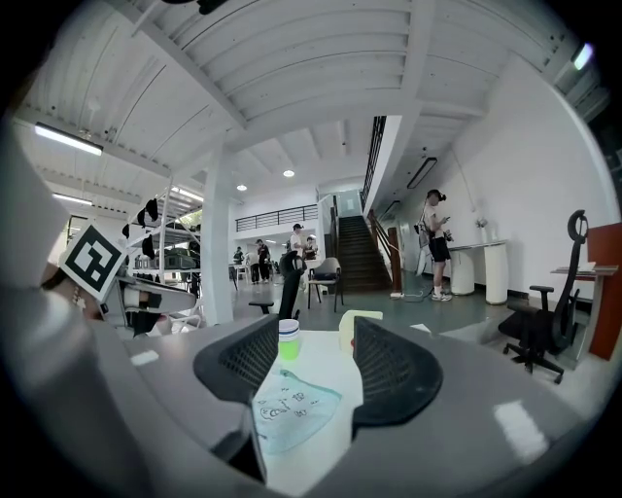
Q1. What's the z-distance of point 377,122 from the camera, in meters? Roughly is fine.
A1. 2.3 meters

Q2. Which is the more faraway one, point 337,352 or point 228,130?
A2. point 228,130

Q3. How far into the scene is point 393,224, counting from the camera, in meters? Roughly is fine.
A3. 4.5 meters

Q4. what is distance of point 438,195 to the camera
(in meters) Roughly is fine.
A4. 1.8 meters

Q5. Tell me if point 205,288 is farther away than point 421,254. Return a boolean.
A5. false

